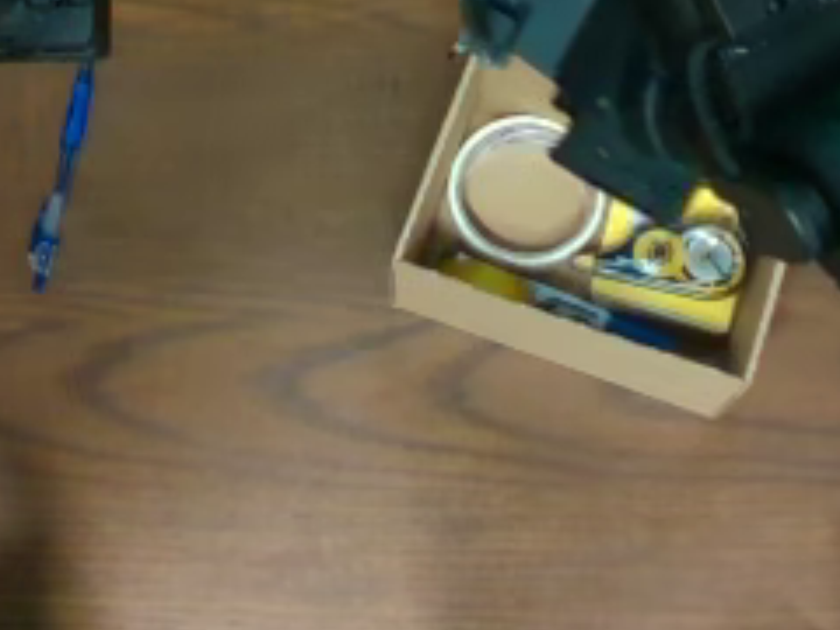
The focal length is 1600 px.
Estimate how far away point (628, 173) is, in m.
0.66
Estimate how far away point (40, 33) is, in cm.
56.0
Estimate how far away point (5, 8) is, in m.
0.56
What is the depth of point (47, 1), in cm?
56.1
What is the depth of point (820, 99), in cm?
50.2
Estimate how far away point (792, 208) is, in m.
0.49
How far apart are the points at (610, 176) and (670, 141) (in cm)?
5.0
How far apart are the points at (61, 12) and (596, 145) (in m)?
0.22
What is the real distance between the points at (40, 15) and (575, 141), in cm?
22.1
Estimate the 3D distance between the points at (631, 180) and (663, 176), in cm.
1.4
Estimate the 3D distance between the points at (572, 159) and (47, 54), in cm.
21.3
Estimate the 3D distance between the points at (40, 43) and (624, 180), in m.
0.24
